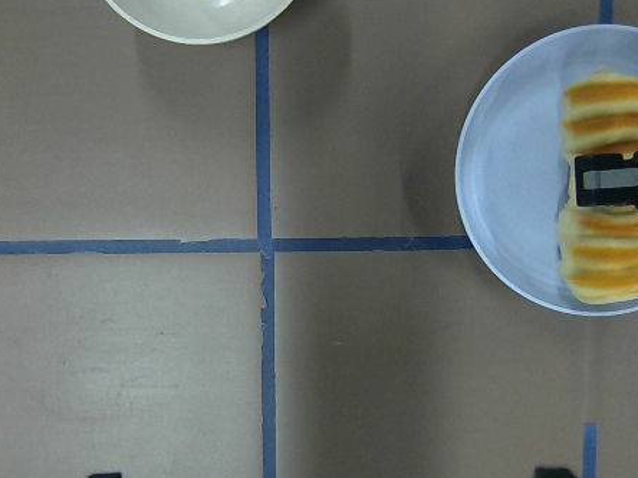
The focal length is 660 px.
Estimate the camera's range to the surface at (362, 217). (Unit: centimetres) 48.7 centimetres
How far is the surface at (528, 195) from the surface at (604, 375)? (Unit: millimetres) 147 millimetres
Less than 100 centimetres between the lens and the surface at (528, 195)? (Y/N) Y
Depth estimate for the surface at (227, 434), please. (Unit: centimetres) 49.4 centimetres
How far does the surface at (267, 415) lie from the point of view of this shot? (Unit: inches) 19.5 inches
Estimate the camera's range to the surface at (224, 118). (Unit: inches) 18.7 inches
